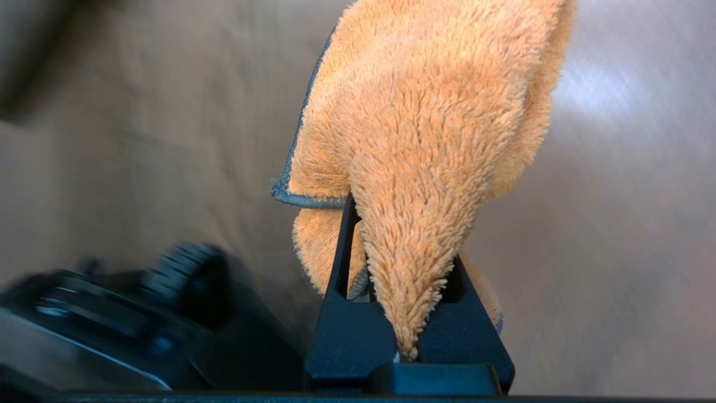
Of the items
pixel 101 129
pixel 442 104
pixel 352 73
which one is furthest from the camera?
pixel 101 129

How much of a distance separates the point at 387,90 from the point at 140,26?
1.811 ft

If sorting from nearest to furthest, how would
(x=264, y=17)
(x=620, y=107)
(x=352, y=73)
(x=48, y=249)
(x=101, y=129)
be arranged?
(x=352, y=73) < (x=620, y=107) < (x=264, y=17) < (x=101, y=129) < (x=48, y=249)

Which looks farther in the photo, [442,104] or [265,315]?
[265,315]

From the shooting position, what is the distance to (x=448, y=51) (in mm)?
91

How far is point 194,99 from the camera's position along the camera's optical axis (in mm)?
515

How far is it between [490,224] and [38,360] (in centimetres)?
56.8

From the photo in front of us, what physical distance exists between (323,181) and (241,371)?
42.9 centimetres

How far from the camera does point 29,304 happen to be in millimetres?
405

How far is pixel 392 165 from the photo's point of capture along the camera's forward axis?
8.5 centimetres

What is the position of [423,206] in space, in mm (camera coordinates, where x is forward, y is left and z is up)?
(79, -14, -1)

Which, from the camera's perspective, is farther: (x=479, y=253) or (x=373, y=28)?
(x=479, y=253)

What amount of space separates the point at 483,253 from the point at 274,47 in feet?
1.253

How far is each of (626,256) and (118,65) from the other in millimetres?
733

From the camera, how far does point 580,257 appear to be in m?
0.426

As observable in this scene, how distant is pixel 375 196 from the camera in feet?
0.277

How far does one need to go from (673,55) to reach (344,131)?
404 mm

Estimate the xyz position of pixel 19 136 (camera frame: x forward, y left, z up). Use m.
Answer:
(0.643, 0.625, 0.118)

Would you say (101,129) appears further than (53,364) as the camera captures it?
Yes

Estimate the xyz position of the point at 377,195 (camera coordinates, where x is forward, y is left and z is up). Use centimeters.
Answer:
(8.4, -0.4, 0.2)

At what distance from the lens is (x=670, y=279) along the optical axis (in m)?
0.402

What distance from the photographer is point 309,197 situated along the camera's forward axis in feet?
0.435

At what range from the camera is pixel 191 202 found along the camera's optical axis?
22.95 inches
